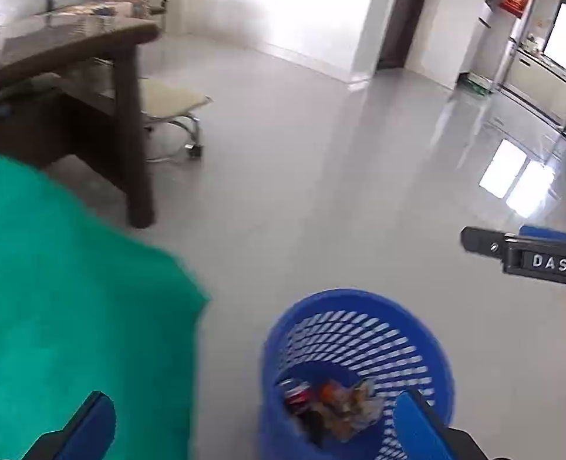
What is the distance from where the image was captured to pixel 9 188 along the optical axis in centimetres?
20.1

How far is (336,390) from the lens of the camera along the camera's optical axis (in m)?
0.554

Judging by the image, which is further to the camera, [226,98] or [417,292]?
[226,98]

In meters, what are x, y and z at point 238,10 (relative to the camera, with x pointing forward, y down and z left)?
(2.193, -1.575, 0.270)

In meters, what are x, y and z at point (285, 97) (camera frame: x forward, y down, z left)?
(1.651, -0.638, -0.018)

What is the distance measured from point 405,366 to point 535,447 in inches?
21.29

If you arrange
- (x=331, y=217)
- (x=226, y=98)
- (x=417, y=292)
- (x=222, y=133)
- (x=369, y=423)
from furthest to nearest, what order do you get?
(x=226, y=98), (x=222, y=133), (x=331, y=217), (x=417, y=292), (x=369, y=423)

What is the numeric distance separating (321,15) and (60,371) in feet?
7.622

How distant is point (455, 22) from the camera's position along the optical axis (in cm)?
248.2

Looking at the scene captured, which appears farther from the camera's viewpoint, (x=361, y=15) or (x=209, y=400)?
(x=361, y=15)

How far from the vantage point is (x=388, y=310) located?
0.470 m

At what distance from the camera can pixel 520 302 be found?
95.0 centimetres

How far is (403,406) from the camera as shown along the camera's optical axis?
0.100 m

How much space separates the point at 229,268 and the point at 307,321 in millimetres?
358

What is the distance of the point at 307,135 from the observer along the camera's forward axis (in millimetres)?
1375

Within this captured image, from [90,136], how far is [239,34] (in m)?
1.934

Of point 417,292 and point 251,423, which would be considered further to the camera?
point 417,292

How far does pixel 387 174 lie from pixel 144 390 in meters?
1.267

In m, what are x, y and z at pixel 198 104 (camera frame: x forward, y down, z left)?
(0.918, -0.346, 0.220)

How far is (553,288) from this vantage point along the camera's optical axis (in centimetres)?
106.0

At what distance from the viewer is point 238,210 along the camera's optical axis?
0.946 metres

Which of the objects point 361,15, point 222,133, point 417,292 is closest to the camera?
point 417,292

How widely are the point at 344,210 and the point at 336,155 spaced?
13.03 inches
